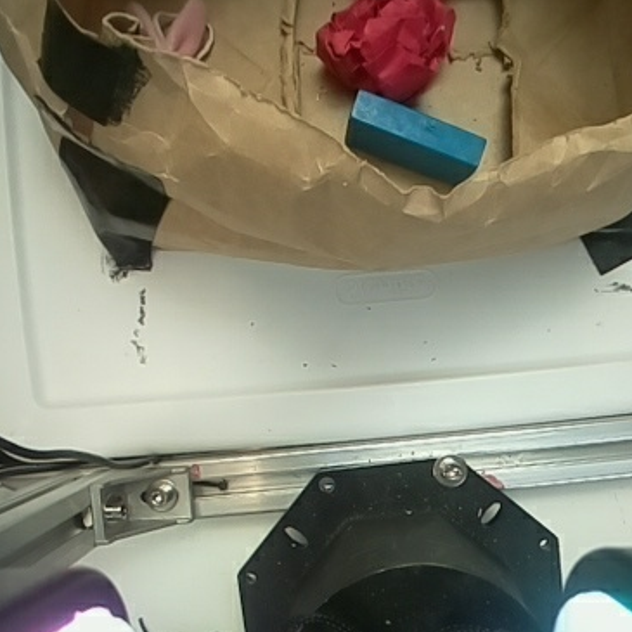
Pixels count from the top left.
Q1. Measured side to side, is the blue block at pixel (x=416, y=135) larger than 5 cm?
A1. nope

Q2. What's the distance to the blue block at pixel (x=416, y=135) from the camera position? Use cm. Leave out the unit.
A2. 25.4

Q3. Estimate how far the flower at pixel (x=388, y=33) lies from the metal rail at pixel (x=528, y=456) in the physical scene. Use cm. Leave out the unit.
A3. 20.4

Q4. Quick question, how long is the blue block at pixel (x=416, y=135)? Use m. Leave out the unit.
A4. 0.062

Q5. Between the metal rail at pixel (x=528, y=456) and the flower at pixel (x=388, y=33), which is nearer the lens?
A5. flower

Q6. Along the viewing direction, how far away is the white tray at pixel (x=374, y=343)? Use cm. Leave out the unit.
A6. 28.4

